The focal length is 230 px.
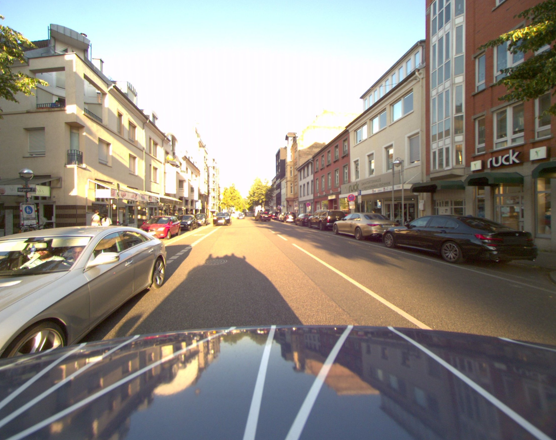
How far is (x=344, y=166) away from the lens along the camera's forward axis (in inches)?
946

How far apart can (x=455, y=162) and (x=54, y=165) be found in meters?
21.3

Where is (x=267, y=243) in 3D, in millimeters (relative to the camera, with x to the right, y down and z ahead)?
(-537, 1153, 11327)

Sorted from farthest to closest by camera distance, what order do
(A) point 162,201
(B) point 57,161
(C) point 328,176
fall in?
(C) point 328,176, (A) point 162,201, (B) point 57,161

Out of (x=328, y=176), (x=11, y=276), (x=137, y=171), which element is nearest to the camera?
(x=11, y=276)

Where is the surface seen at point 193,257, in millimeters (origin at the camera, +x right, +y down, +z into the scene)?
(-3170, 1400, 8536)

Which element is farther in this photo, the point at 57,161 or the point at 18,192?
the point at 57,161

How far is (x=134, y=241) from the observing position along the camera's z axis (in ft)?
13.8

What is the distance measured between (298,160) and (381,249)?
1445 inches

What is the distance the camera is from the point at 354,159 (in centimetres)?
2191

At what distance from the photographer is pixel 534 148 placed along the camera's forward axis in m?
8.41

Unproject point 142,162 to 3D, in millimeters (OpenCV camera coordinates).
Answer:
(-12592, -5320, 20751)

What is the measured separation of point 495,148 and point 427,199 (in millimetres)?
4018

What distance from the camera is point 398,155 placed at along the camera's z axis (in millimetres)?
15742

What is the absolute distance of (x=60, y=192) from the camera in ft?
41.0

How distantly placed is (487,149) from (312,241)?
28.5ft

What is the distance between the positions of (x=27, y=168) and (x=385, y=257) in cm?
1922

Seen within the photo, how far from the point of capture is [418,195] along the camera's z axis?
13.8m

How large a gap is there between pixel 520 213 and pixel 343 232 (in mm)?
7542

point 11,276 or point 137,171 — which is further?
point 137,171

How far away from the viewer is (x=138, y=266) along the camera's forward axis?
3.89m

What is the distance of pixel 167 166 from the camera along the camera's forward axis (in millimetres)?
26962

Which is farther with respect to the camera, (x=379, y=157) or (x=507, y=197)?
(x=379, y=157)
